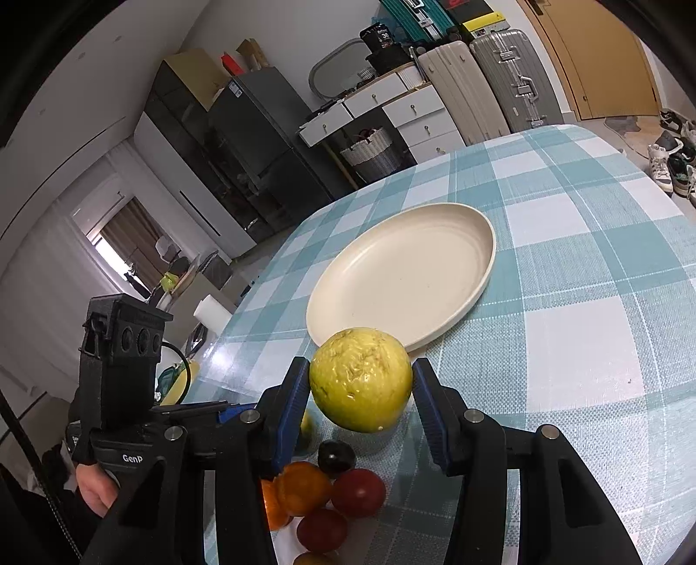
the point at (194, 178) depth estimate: 241 centimeters
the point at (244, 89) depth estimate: 138 centimeters
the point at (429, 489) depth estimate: 12 centimeters
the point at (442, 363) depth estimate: 18 centimeters
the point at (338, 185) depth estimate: 201 centimeters
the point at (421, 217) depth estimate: 29 centimeters
